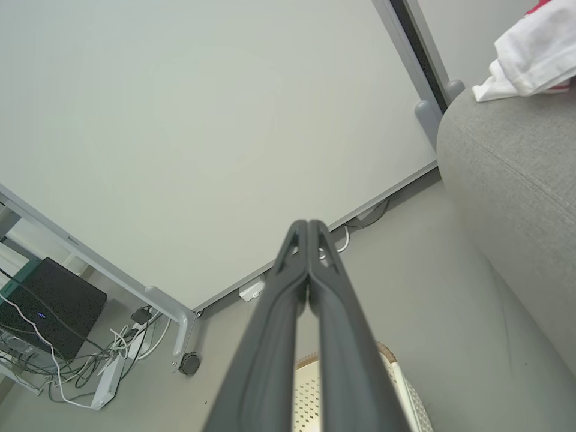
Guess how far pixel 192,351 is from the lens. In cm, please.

Estimated at 94.0 centimetres.

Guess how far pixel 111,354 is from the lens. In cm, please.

Estimated at 139.2 centimetres.

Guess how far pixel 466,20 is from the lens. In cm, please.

Estimated at 56.7 centimetres.

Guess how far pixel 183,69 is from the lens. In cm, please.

Estimated at 62.6 centimetres.

